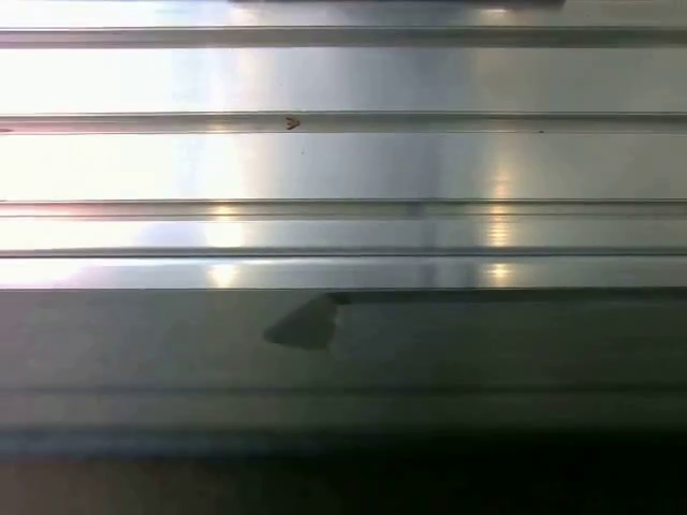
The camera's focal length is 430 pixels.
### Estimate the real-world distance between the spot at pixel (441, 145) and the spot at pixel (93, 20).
17.4 centimeters

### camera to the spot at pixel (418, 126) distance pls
20.2 centimeters

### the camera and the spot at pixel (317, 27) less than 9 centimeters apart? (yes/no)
no

